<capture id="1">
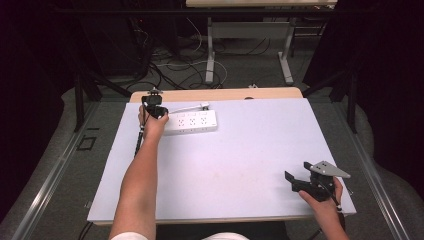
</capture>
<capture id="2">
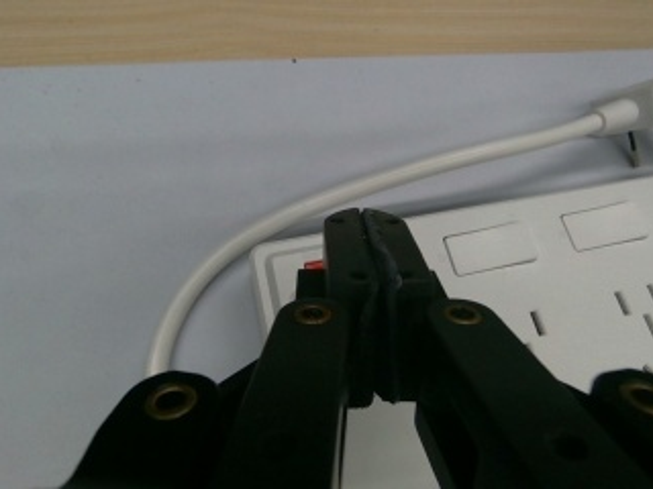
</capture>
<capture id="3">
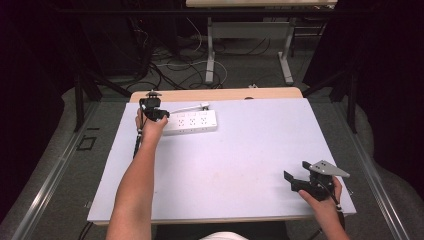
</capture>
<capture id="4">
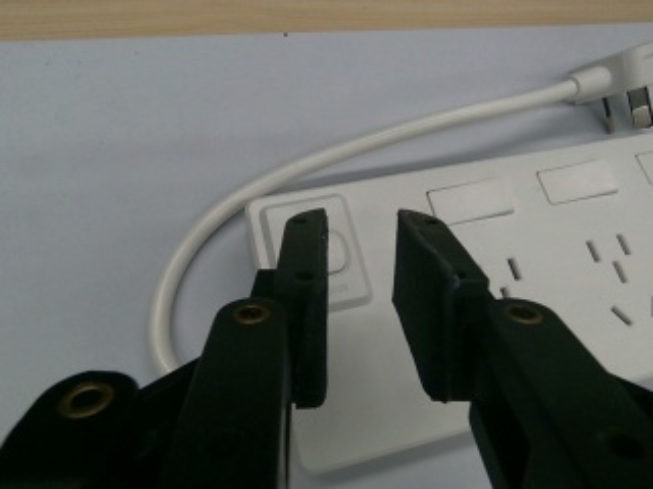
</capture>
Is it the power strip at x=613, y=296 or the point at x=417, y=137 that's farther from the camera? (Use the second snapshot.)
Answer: The point at x=417, y=137
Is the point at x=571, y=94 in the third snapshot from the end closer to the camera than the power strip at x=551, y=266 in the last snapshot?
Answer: No
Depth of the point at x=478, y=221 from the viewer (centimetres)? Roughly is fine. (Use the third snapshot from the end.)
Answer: 15cm
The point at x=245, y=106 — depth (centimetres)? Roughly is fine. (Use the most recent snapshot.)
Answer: 19cm
